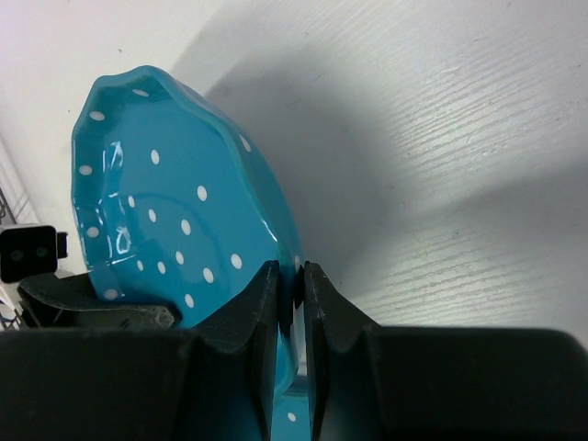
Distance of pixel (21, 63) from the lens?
The camera sees pixel (21, 63) at a depth of 38.0 cm.
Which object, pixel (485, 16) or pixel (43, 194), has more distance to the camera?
Of pixel (485, 16) and pixel (43, 194), the one farther from the camera is pixel (43, 194).
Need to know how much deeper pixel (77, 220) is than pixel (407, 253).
Along the optical axis, pixel (77, 220) lies beyond pixel (407, 253) by 5.7 cm.
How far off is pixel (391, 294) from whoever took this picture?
Measured from the camera, pixel (391, 294) is 20.3 cm away.
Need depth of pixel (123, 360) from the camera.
The camera is separated from pixel (123, 360) by 3.2 cm.
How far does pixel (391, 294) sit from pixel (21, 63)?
The segment joining pixel (21, 63) and pixel (391, 294) has a length of 43.8 cm.
